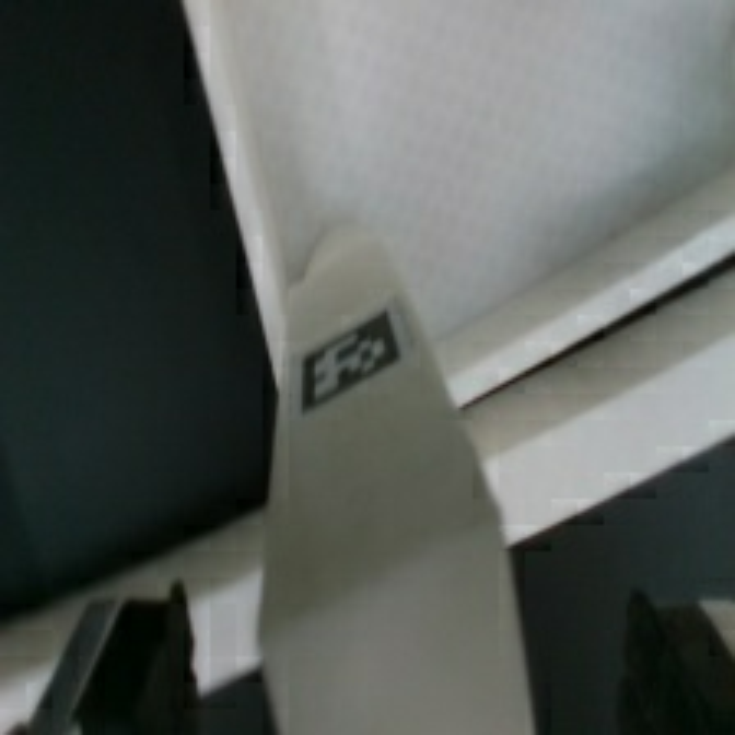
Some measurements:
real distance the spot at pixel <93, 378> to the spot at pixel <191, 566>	2.1 inches
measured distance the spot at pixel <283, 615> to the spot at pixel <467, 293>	5.3 inches
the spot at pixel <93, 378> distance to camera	7.6 inches
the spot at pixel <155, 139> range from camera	7.1 inches
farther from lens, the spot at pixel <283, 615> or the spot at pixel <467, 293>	the spot at pixel <467, 293>
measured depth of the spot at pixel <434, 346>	7.8 inches
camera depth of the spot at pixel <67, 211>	7.1 inches
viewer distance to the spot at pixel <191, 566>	7.8 inches
